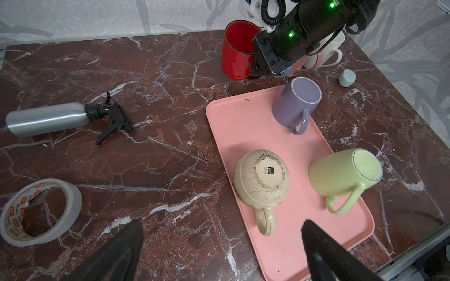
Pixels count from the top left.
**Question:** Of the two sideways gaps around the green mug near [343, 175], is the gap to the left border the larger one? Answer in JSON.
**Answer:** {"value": "yes"}

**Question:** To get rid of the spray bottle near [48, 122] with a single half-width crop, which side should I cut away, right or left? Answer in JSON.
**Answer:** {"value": "left"}

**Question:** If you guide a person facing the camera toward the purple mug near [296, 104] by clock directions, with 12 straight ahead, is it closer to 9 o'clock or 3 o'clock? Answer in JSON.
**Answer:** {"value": "9 o'clock"}

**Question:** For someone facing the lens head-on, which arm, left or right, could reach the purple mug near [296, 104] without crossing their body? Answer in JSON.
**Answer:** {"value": "left"}

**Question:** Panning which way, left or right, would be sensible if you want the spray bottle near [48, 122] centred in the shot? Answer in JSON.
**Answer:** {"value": "left"}

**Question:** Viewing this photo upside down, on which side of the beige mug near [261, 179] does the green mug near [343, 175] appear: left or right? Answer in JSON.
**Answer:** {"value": "left"}

